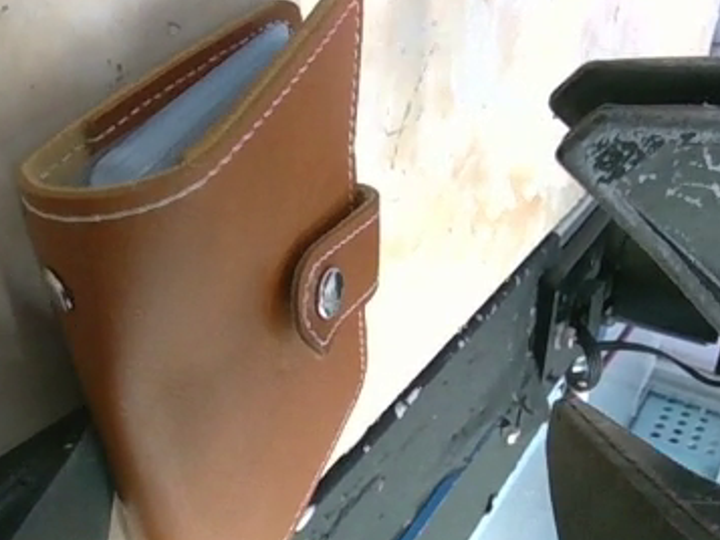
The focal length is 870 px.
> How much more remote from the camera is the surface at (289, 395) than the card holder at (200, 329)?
3.3 cm
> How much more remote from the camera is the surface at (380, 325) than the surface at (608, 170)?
8.9 cm
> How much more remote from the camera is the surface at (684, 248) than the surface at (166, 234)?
5.7 cm
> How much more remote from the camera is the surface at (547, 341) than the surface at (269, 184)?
26.6 cm
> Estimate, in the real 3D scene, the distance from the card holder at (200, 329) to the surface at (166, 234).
2.1 cm
